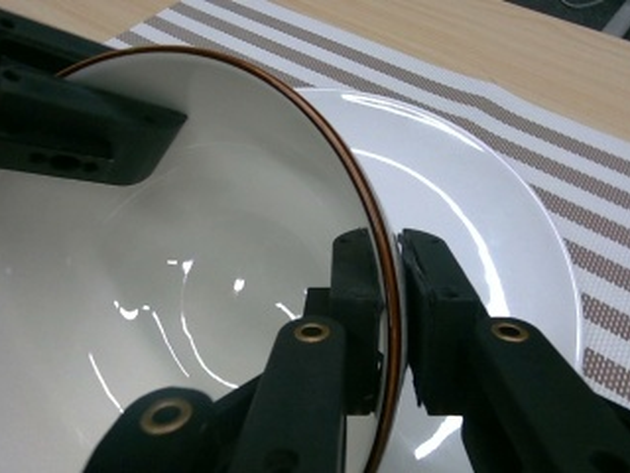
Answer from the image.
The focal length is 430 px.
Q: From this vantage point, how far off is the point at (605, 207)?
A: Roughly 19.2 cm from the viewpoint.
Q: If you measured from the camera, would the point at (619, 227) or the point at (28, 58) be closer?
A: That would be the point at (28, 58).
Q: Find the distance between the point at (154, 351) and the camera.
A: 13.8 cm from the camera.
Q: If I drew a straight line from the point at (154, 351) to the point at (605, 207), how long would it be?
A: That's roughly 20.1 cm.
Q: Seen from the camera, which is farther off, the point at (300, 200) or the point at (113, 341)?
A: the point at (113, 341)
Q: Depth estimate for the point at (50, 211), please.
A: Somewhere near 11.8 cm.
Q: Estimate the real-world distance between the point at (28, 58) and the point at (300, 200).
A: My estimate is 6.9 cm.
